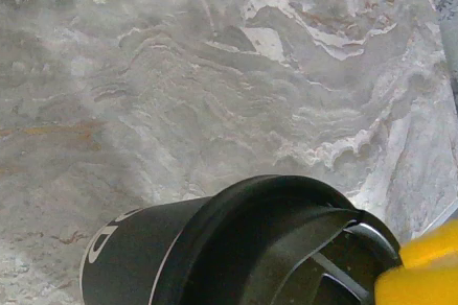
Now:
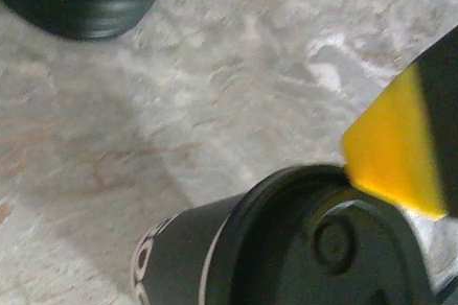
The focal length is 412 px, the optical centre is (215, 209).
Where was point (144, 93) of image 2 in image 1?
[29, 58]
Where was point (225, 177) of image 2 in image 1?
[137, 161]
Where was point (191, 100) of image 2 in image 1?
[93, 68]
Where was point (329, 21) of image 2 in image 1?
out of view
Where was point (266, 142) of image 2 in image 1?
[190, 119]
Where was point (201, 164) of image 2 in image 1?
[106, 145]
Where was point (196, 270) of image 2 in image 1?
moved
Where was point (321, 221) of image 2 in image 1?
moved
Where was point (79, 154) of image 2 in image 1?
out of view
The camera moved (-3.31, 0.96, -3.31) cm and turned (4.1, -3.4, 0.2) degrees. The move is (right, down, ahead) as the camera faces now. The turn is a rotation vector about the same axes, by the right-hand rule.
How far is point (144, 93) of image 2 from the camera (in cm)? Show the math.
In image 1: (29, 58)
Lens distortion: small
Without the rotation = (29, 58) rotated by (-4.1, 3.4, -0.2) degrees = (61, 94)
Shift in x = 61 − 144 = -83 px
Pixels from centre = 61 − 215 = -154 px
Depth = (focal length × move right − pixels from centre × move ahead) / shift = (412 × (-3.31) − (-154) × (-3.31)) / (-83) = (-1363.72 − 509.74) / (-83) = -1873.46 / (-83) = 22.6 cm
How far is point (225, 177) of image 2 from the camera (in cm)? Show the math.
In image 1: (137, 161)
Lens distortion: small
Without the rotation = (137, 161) rotated by (-4.1, 3.4, -0.2) degrees = (162, 191)
Shift in x = 162 − 225 = -63 px
Pixels from centre = 162 − 215 = -53 px
Depth = (focal length × move right − pixels from centre × move ahead) / shift = (412 × (-3.31) − (-53) × (-3.31)) / (-63) = (-1363.72 − 175.43) / (-63) = -1539.15 / (-63) = 24.4 cm
